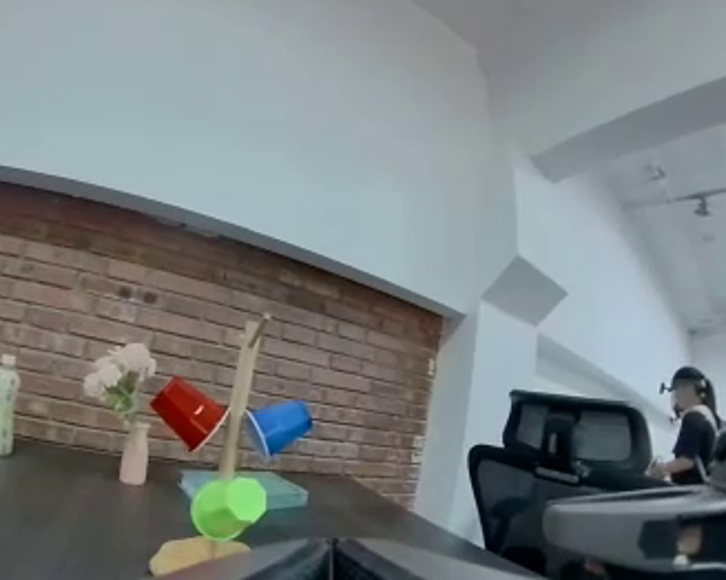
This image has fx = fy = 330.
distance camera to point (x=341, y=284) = 117.2 cm
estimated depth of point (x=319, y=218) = 101.8 cm
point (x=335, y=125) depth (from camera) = 113.5 cm
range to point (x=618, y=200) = 281.3 cm
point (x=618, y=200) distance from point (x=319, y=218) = 314.4 cm
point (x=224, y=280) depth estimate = 95.8 cm
